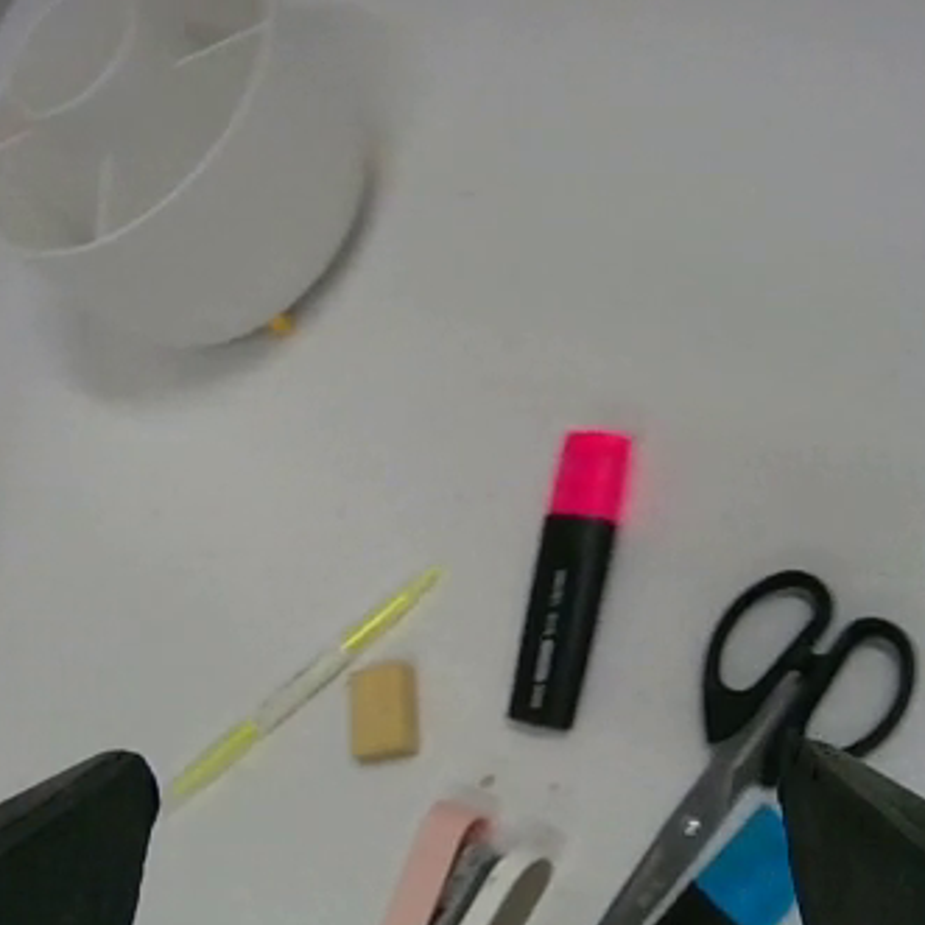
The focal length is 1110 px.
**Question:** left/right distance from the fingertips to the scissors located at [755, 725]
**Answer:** 3.3 in to the right.

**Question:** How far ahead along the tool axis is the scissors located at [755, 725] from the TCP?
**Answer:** 4.5 in.

